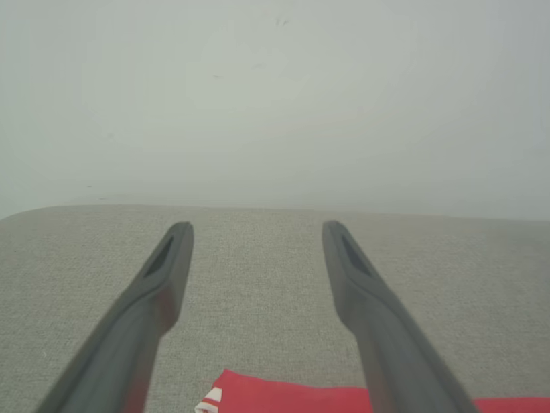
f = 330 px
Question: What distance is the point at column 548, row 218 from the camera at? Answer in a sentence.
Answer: From where the picture was taken, the point at column 548, row 218 is about 73.0 centimeters away.

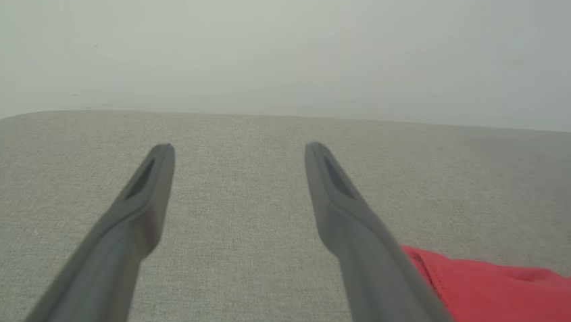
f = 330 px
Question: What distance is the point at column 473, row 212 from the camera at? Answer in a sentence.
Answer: From where the picture was taken, the point at column 473, row 212 is about 35.6 centimeters away.

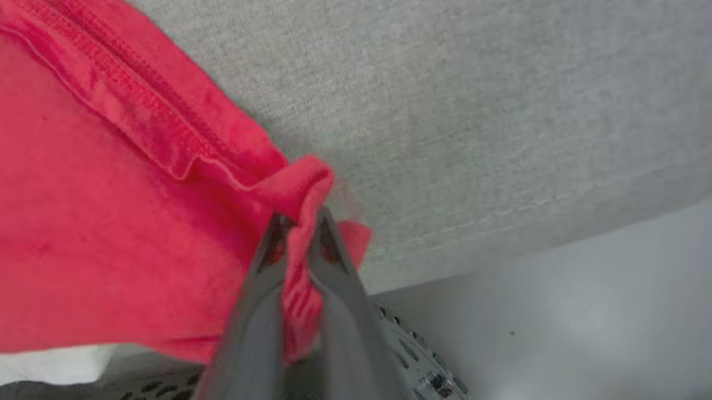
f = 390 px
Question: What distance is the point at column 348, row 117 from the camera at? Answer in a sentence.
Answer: From where the picture was taken, the point at column 348, row 117 is about 11.6 centimeters away.

